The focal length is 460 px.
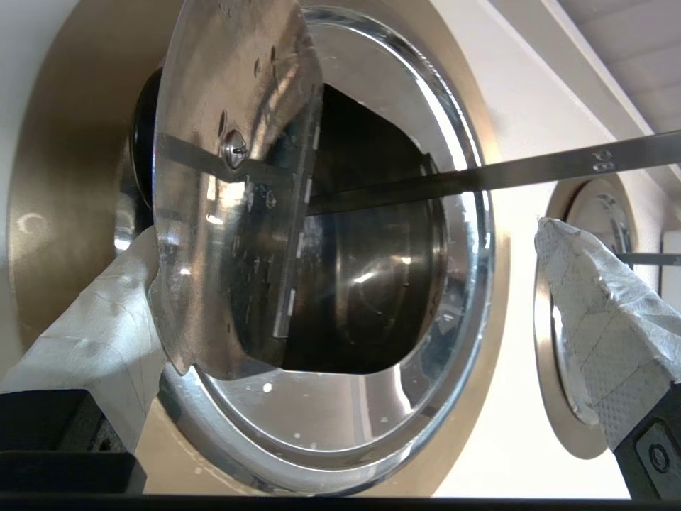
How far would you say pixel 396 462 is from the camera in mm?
252

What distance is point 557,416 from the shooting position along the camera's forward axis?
0.422 meters

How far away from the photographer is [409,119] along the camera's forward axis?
27.2 cm

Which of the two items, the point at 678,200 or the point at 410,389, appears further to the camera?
the point at 678,200

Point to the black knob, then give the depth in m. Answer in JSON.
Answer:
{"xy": [141, 135], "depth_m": 0.156}

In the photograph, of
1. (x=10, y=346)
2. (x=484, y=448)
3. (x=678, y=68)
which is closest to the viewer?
(x=10, y=346)

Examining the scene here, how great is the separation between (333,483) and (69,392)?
17.3cm

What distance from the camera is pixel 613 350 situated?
0.307 ft

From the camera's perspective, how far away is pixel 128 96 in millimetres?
153

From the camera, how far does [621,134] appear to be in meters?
0.523

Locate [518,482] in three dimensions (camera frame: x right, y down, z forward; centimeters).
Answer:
(14.1, 18.0, 36.7)

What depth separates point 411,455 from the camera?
262 mm

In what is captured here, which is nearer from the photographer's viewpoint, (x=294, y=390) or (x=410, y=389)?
(x=294, y=390)

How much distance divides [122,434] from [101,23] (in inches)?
5.28

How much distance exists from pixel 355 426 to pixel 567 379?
11.37 inches

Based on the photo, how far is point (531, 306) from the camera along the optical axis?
1.291 ft

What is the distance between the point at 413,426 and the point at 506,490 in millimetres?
145

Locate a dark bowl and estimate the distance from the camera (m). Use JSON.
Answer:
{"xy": [366, 284], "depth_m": 0.245}

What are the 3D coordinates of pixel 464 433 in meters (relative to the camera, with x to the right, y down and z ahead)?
(0.082, 0.118, 0.306)
